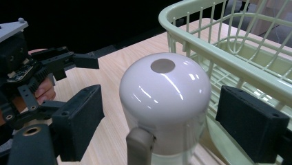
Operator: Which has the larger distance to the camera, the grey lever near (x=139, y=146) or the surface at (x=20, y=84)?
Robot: The surface at (x=20, y=84)
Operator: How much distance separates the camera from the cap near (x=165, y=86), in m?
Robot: 0.080 m
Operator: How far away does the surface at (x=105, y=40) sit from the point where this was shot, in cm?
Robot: 123.3 cm
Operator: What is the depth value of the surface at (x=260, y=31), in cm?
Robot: 148.1 cm
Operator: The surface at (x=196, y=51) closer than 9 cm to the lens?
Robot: No
